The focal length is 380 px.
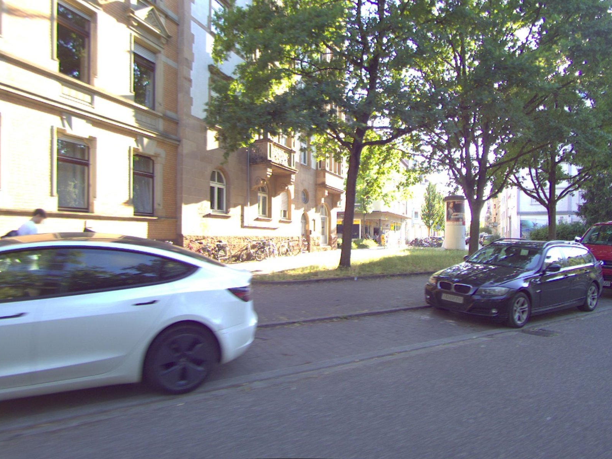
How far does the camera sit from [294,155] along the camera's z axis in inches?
950

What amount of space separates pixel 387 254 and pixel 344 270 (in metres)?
7.50

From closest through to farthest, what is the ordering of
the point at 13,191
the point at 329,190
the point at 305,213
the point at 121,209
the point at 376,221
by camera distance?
the point at 13,191, the point at 121,209, the point at 305,213, the point at 329,190, the point at 376,221

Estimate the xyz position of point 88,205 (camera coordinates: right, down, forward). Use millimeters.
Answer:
(-6532, -693, 11092)

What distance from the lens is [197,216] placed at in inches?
594

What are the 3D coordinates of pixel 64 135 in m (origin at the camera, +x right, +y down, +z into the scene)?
(-6.88, -2.57, 10.53)

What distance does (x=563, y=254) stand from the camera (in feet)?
27.6

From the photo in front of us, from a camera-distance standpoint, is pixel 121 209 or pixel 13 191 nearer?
pixel 13 191

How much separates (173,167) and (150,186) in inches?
46.7

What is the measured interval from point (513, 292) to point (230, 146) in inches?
330

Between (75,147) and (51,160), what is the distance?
4.54 ft

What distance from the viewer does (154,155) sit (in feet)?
44.1

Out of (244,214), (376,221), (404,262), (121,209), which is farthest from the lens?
(376,221)

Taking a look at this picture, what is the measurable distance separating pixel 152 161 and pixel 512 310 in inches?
472

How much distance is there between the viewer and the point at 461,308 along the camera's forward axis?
22.2 feet

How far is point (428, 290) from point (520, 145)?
14.6 meters

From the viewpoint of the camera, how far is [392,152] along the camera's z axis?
22.9 m

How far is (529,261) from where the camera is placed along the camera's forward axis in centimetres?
808

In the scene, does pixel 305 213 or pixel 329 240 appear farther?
pixel 329 240

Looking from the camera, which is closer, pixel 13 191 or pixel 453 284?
pixel 453 284

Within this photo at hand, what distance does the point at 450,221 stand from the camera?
27832mm

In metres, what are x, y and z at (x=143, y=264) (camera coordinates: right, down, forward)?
(-1.69, 0.35, 3.85)

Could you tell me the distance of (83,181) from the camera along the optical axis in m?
11.1
